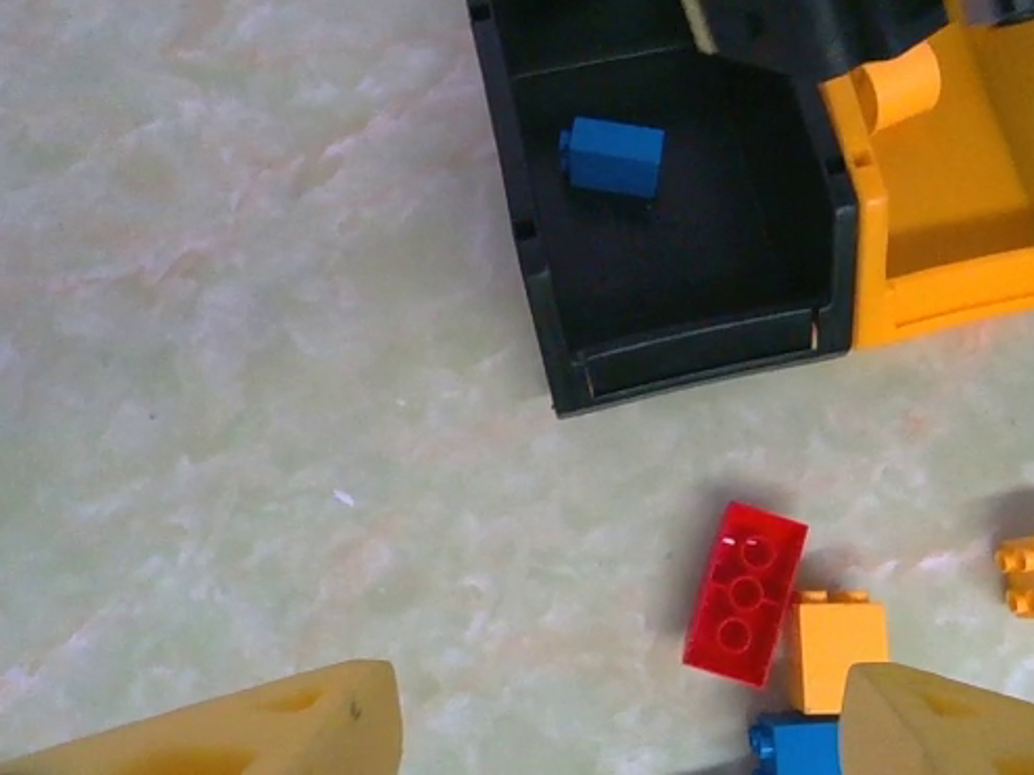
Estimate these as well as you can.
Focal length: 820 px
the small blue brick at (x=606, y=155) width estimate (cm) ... 3
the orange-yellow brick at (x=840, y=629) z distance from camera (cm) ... 30
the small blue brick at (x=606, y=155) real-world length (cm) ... 4
